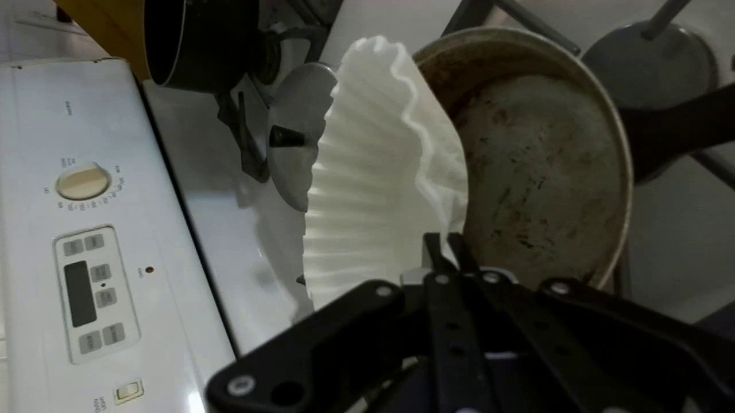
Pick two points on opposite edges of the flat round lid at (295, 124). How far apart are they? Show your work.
True size ≈ 14.8 cm
Edges: (279, 194), (310, 62)
Size in pixels = √((310 − 279)² + (194 − 62)²) = 136 px
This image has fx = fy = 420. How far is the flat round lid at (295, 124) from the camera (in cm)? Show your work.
Depth = focal length × true size ÷ size in pixels = 420 × 14.8 ÷ 136 = 45.7 cm
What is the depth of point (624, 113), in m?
0.167
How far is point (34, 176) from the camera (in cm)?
46.9
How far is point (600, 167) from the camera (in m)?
0.219
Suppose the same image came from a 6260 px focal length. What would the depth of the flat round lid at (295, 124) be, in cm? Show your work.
Depth = focal length × true size ÷ size in pixels = 6260 × 14.8 ÷ 136 = 681.2 cm
